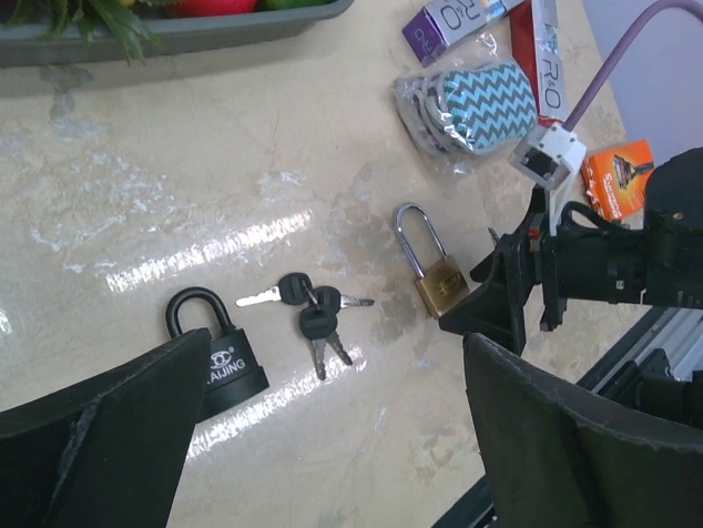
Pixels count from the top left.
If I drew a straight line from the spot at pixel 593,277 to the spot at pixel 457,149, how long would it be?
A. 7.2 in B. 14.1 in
A
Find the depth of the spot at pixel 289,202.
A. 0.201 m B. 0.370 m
B
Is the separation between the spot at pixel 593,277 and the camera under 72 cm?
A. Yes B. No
A
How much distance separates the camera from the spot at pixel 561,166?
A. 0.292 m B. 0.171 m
A
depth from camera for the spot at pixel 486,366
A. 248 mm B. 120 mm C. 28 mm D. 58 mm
B
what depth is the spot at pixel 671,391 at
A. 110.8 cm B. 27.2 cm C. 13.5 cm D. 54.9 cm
D
